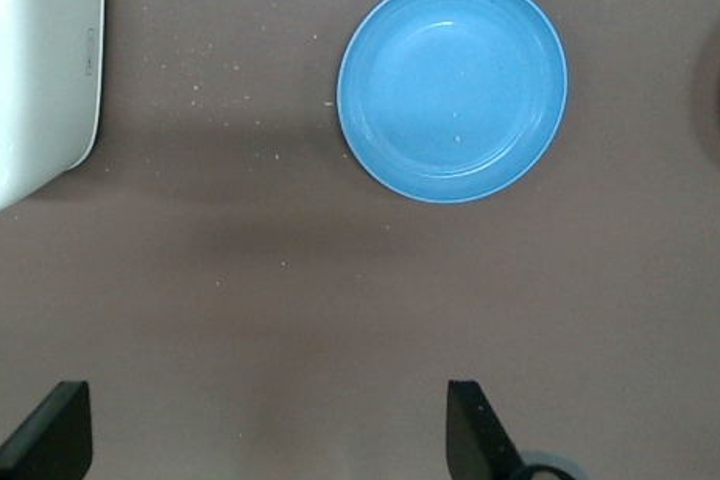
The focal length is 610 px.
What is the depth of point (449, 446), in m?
0.14
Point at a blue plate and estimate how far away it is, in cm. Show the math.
Pixel: (454, 89)
Endpoints: (351, 38), (552, 138)
Span in the image = sqrt((552 - 351)^2 + (138 - 38)^2) = 225 px
Real span ≈ 19.9 cm
Depth = focal length * real span / span in the image = 610 * 19.9 / 225 = 54.0 cm
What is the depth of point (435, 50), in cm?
52.8
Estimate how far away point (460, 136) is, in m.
0.55
